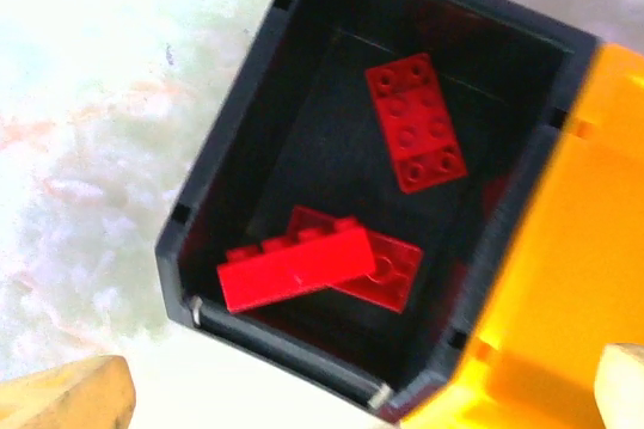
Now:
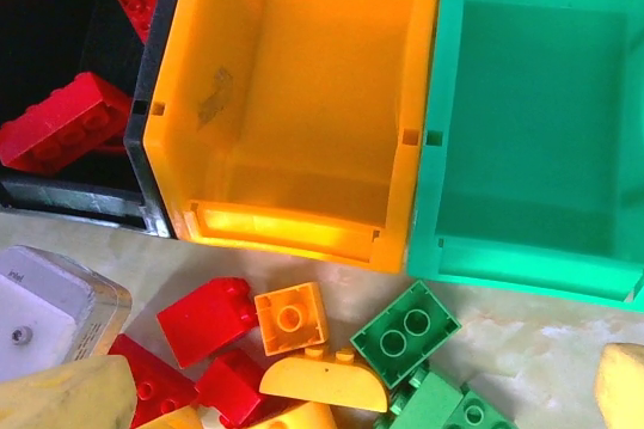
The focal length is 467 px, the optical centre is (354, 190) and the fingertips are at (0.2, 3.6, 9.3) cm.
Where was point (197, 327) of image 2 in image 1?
out of view
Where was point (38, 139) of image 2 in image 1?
[281, 293]
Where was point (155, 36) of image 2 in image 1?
[495, 248]
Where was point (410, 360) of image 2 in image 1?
out of view
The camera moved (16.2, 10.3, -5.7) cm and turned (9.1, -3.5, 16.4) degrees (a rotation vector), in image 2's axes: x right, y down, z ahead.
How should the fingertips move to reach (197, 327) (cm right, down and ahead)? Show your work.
In image 1: out of view, so can't triangulate
Depth: about 23.9 cm
Right of the camera = (x - centre x) * depth / focal length = (197 - 354) * 23.9 / 467 = -8.0 cm
Down from the camera = (y - centre y) * depth / focal length = (327 - 190) * 23.9 / 467 = 7.0 cm
From the fingertips = (right, down, depth) - fingertips = (-8.0, 7.0, 23.9) - (0.2, 3.6, 9.3) = (-8.2, 3.4, 14.6) cm
If I closed now, would that point be between the fingertips? no
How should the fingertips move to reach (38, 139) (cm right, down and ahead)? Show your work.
In image 1: (281, 293)
Lens distortion: small
Without the rotation = (281, 293) rotated by (-9.1, 3.5, -16.4) degrees = (351, 386)
Disparity in x = 351 - 38 = 313 px
Pixels from centre = 351 - 354 = -3 px
Depth = (focal length * move right - pixels from centre * move ahead) / disparity = (467 * 16.2 - (-3) * (-5.7)) / 313 = (7565.4 - 17.1) / 313 = 7548.3 / 313 = 24.1 cm
Right of the camera: about -16.5 cm
Down from the camera: about -2.7 cm
From the fingertips = (right, down, depth) - fingertips = (-16.5, -2.7, 24.1) - (0.2, 3.6, 9.3) = (-16.7, -6.3, 14.8) cm
If I closed now, would that point be between the fingertips? no
